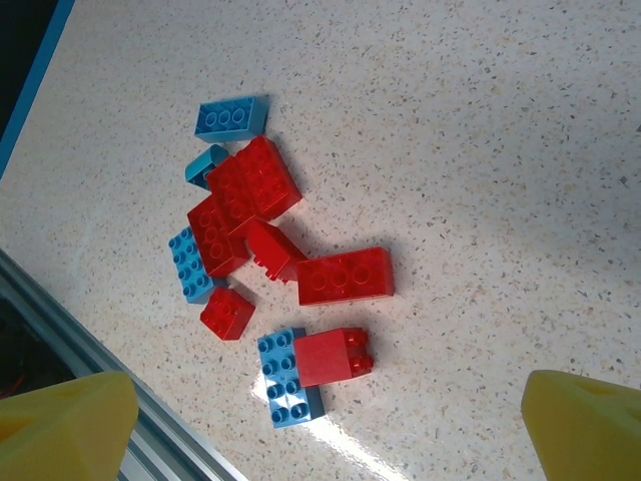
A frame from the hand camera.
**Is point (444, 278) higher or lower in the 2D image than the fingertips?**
Higher.

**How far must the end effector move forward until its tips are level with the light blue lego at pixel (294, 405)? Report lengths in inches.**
About 4.7 in.

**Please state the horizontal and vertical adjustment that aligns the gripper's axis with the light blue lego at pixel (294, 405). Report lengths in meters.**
0.020 m to the left, 0.142 m down.

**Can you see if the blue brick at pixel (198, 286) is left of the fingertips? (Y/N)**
Y.

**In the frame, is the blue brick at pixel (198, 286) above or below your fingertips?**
Above.

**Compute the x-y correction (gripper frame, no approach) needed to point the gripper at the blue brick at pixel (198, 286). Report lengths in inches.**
4.1 in to the left, 4.0 in down.

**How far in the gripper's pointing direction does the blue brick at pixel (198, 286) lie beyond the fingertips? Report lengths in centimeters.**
About 20.6 cm.

